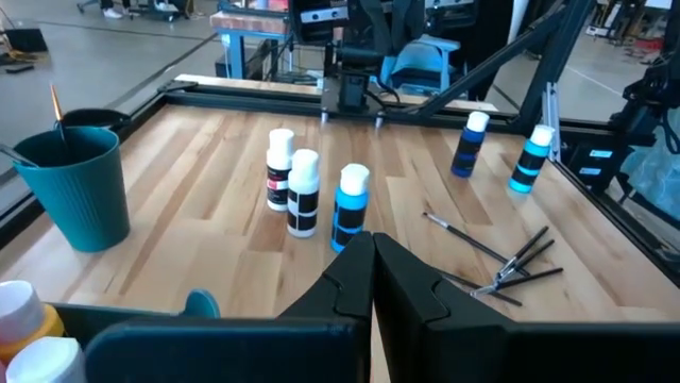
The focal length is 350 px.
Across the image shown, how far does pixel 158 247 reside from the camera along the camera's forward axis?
36.1 cm

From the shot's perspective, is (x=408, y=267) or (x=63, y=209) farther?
(x=63, y=209)

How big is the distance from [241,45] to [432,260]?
1.558 m

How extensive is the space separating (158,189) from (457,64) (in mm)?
1810

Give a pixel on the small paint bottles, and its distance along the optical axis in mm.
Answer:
(305, 194), 360 mm

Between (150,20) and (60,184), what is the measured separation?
5.971 meters

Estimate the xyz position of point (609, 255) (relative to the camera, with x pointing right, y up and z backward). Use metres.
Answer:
(0.330, -0.076, -0.420)

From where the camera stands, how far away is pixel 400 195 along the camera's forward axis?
1.602ft

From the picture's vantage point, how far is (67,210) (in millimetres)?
307

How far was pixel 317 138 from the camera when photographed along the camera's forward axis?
23.90 inches

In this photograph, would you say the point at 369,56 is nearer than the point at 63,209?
No

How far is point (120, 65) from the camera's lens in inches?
132.87

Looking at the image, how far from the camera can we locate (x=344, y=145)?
598 mm

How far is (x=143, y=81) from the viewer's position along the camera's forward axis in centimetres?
308.1

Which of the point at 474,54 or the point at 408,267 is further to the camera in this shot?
the point at 474,54

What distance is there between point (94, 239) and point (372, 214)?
30.5 cm

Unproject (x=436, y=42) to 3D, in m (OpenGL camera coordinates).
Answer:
(0.498, 0.805, -1.812)

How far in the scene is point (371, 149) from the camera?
59.6 centimetres
